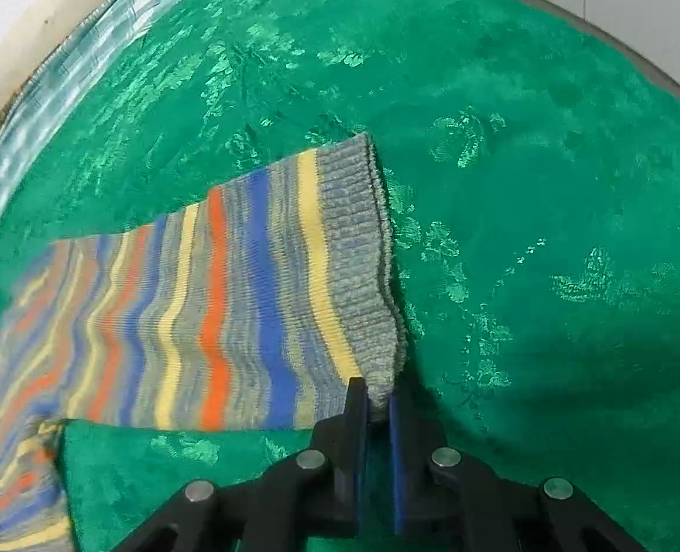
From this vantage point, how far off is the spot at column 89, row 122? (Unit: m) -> Approximately 0.475 m.
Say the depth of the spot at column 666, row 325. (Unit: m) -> Approximately 0.071 m.
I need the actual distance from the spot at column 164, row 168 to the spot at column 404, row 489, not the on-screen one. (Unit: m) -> Approximately 0.257 m.
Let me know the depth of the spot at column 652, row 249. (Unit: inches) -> Approximately 3.2 in.
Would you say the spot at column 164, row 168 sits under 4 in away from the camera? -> No.
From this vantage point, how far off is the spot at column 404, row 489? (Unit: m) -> Approximately 0.063 m.
